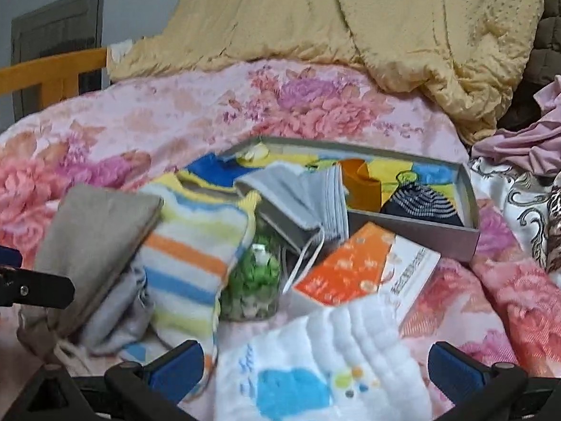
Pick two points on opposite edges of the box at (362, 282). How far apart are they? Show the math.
Real span ≈ 7.5 cm
Edge pixels: (320, 263), (412, 305)
Span in the image = √((412 - 320)² + (305 - 263)²) = 101 px
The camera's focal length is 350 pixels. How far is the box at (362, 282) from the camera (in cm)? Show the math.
Depth = focal length · real span / span in the image = 350 · 7.5 / 101 = 26.0 cm
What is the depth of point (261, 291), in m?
0.270
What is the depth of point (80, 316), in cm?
19.8
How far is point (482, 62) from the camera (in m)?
0.630
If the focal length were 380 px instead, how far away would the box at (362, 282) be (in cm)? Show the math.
Depth = focal length · real span / span in the image = 380 · 7.5 / 101 = 28.2 cm
